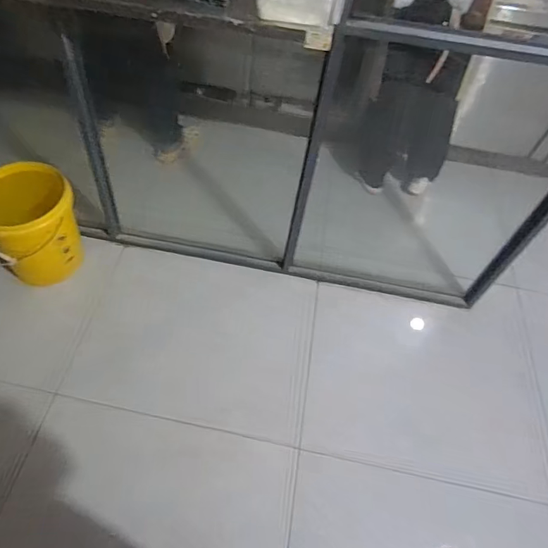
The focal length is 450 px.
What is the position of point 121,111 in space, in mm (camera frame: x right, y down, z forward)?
(-728, -776, 2034)

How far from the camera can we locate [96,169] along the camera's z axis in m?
1.543

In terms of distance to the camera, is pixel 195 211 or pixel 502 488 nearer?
pixel 502 488

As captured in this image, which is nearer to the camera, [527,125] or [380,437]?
[380,437]

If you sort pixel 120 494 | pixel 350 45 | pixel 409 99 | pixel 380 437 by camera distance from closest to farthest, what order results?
pixel 120 494, pixel 380 437, pixel 409 99, pixel 350 45

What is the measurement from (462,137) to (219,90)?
4.287 ft

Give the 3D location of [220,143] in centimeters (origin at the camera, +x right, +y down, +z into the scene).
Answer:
(-26.6, -64.7, 215.4)

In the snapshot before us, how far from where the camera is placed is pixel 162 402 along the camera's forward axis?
1577 mm

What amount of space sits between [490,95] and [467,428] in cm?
154.7

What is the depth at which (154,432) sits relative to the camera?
1468 mm

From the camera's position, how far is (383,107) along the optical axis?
1.899 meters

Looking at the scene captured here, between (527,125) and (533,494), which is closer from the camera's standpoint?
(533,494)

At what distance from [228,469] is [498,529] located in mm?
821

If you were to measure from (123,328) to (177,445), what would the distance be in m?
0.483

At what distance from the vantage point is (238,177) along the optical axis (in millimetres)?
2180

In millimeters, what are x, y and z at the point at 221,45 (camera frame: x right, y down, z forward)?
(-240, -1035, 1944)

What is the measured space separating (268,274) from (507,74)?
1.443 metres

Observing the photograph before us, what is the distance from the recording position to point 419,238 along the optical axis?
2.044 m

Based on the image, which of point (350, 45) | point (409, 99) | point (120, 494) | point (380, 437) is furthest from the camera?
point (350, 45)

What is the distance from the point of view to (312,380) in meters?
1.627

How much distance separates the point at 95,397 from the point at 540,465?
4.660 ft

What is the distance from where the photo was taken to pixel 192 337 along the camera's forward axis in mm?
1719

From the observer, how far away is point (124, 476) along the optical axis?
1399 millimetres
